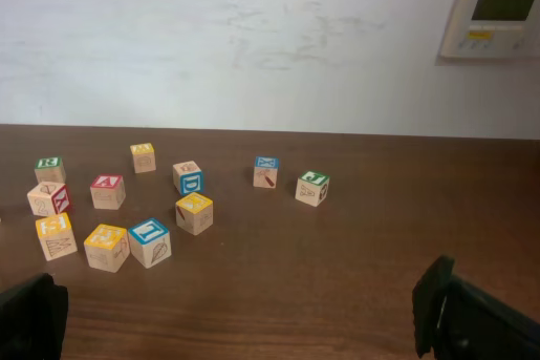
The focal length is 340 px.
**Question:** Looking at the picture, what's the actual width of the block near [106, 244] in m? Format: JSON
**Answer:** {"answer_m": 0.044}

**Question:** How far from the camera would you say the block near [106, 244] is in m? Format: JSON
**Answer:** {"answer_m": 0.320}

